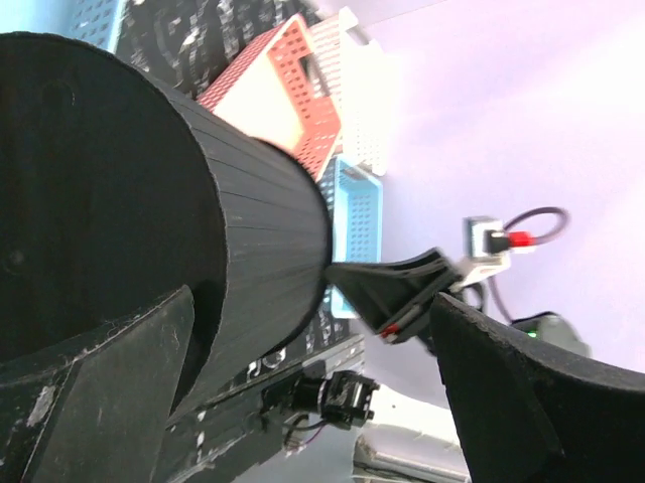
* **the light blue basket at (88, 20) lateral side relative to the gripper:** left
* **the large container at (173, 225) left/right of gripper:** left
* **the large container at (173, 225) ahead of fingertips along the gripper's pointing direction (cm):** 3
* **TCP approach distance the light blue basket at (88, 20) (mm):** 325
